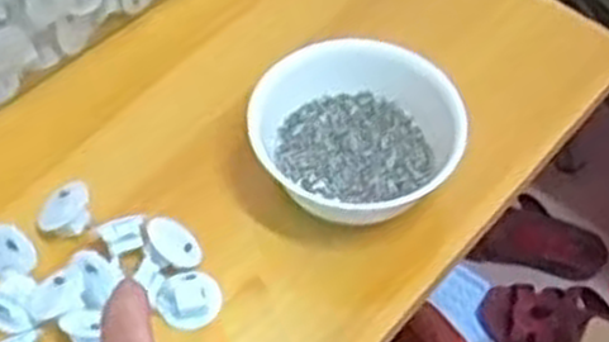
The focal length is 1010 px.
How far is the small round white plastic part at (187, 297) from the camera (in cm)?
53.2
